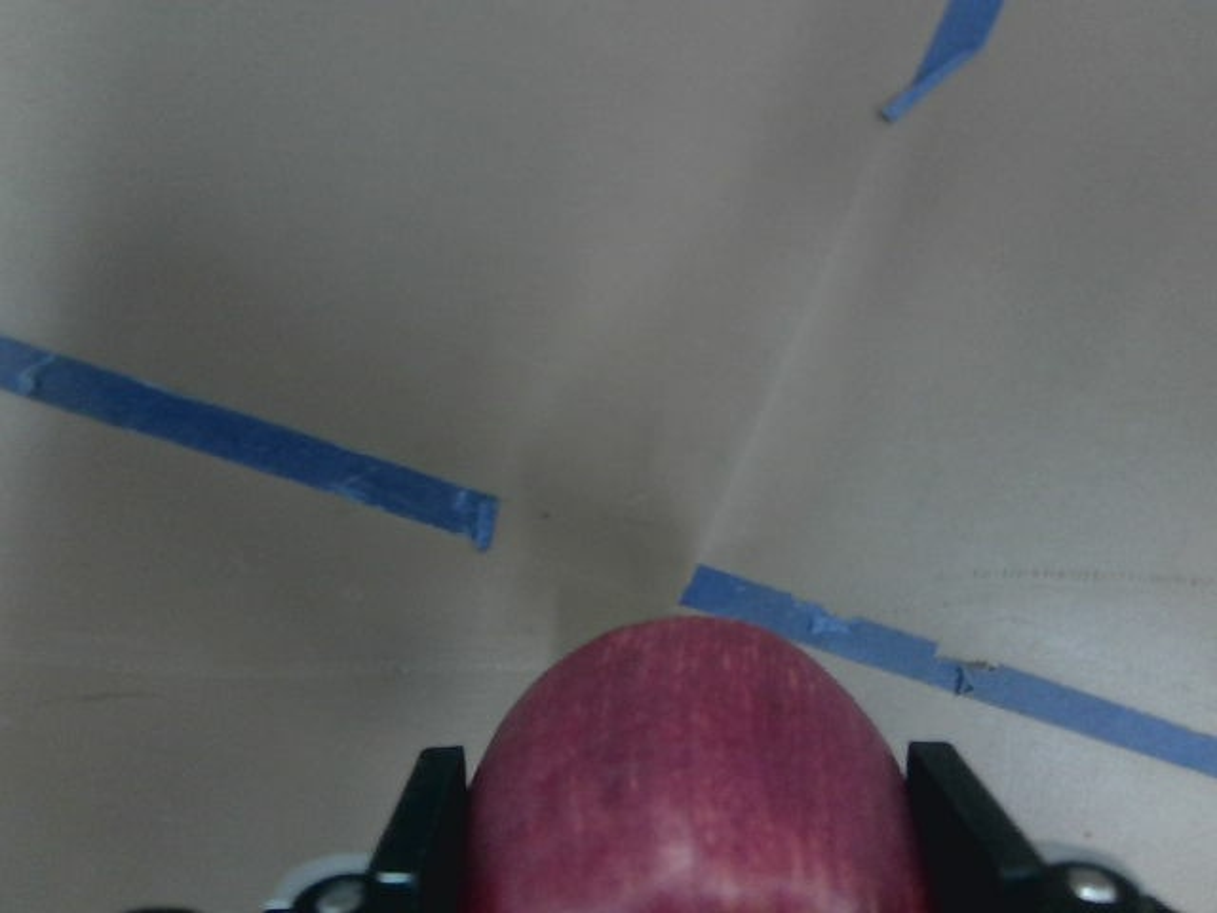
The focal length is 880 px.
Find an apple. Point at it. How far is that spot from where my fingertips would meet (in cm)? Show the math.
Where the fingertips would meet: at (682, 776), depth ~ 16.0 cm
Apple: at (687, 769), depth ~ 12.5 cm
Ahead = object depth - fingertip depth = 12.5 - 16.0 = -3.5 cm
Right of the fingertips ~ -0.2 cm
Down from the fingertips ~ -1.4 cm
Straight-line distance = sqrt(ahead**2 + right**2 + down**2) = sqrt((-3.5)**2 + (-0.2)**2 + (-1.4)**2) = 3.8 cm
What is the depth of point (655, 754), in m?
0.127
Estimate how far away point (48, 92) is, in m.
0.151
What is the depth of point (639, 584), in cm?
18.5
